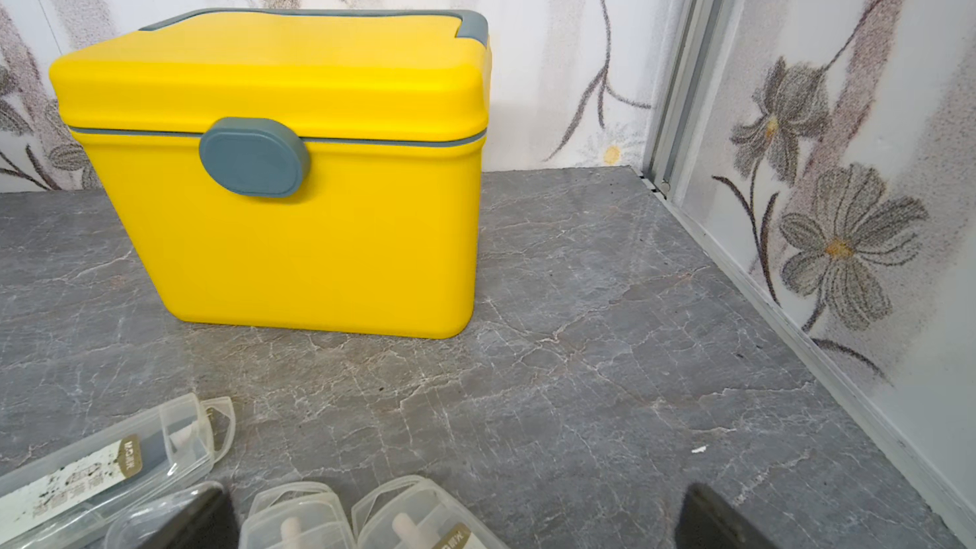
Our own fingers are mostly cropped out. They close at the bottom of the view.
> Verify: TCP axis passes within 2 inches of the yellow box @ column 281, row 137.
Nope
> How far forward must the end effector still travel before its fingertips draw level with the yellow box, in inches?
5.3 inches
